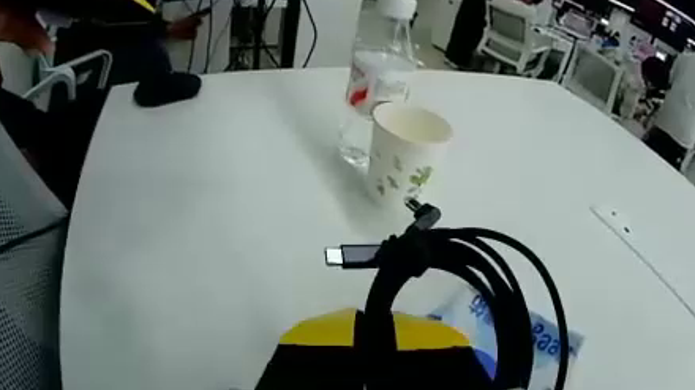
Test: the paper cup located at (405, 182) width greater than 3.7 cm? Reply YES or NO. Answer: YES
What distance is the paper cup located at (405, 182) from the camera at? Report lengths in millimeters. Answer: 287 mm
